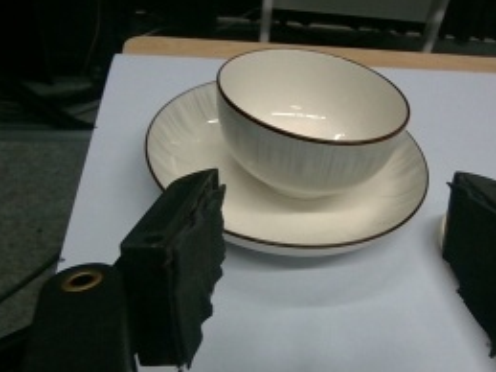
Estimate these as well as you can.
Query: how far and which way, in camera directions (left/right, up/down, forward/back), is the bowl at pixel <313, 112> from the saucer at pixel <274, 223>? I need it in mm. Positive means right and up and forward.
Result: 25, 76, 58
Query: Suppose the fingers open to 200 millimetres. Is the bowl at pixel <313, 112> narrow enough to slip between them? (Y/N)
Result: Y
